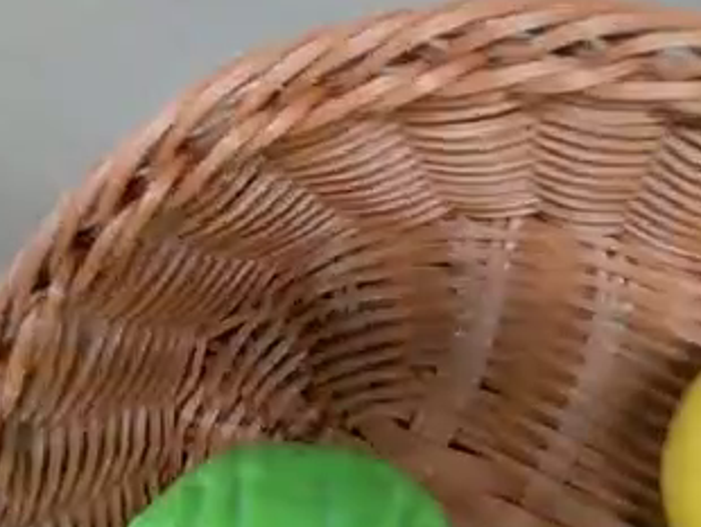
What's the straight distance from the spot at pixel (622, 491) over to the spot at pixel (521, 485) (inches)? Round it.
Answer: 1 in
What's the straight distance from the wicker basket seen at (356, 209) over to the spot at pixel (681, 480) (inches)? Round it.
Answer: 4 in
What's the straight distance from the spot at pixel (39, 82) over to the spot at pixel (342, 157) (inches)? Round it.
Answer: 4 in
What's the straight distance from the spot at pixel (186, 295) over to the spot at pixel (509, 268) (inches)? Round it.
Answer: 3 in
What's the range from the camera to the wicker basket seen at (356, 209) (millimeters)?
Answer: 201 mm
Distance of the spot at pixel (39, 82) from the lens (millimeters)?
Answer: 230 mm
